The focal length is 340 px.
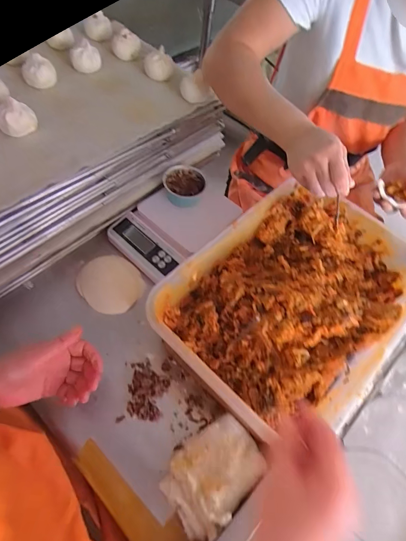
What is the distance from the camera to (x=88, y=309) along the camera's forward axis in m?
0.55

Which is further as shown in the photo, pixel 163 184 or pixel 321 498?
pixel 163 184

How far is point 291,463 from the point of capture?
0.26m

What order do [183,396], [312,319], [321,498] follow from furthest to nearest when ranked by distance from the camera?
1. [183,396]
2. [312,319]
3. [321,498]

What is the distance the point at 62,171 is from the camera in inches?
20.24

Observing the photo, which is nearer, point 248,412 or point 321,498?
point 321,498

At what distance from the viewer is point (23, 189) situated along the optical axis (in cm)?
49.0

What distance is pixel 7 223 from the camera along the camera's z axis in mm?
478

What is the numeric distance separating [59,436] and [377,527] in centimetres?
41.7

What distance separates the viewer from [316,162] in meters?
0.46

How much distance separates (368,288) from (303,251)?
4.94 inches

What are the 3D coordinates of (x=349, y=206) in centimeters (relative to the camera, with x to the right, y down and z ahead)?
(24.4, -10.7, 56.1)

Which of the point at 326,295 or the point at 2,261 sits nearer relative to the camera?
the point at 326,295

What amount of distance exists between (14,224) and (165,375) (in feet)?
1.02

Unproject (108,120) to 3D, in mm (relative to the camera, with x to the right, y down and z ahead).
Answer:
(-178, -283, 636)

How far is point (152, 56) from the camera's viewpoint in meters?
0.66

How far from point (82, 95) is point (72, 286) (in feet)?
1.26

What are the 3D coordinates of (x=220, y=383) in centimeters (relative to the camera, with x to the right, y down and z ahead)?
(2.0, 13.0, 38.5)

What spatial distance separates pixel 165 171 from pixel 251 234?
0.652 ft

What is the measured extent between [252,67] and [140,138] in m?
0.21

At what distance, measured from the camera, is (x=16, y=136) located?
1.742 feet

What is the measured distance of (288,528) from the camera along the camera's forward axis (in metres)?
0.23

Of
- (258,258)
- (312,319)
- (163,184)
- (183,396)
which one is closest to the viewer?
(312,319)
